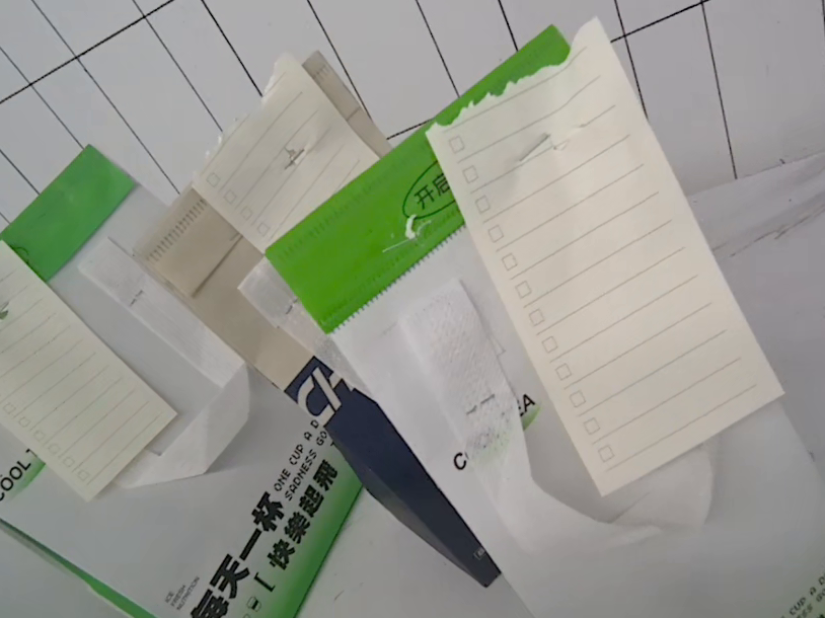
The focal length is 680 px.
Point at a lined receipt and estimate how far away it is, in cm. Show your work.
Position in the image: (642, 345)
Opposite edges: (512, 86), (691, 446)
Size in pixels = √((691 − 512)² + (446 − 86)²) = 402 px
Physical size ≈ 13.0 cm
Distance = focal length × physical size / size in pixels = 680 × 13.0 / 402 = 22.0 cm
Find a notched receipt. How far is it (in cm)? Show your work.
Position in the image: (290, 155)
Opposite edges: (214, 206), (333, 104)
Size in pixels = √((333 − 214)² + (206 − 104)²) = 157 px
Physical size ≈ 7.0 cm
Distance = focal length × physical size / size in pixels = 680 × 7.0 / 157 = 30.3 cm
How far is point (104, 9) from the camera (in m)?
0.538
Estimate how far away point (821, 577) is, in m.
0.277
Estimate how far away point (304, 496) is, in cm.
46.8
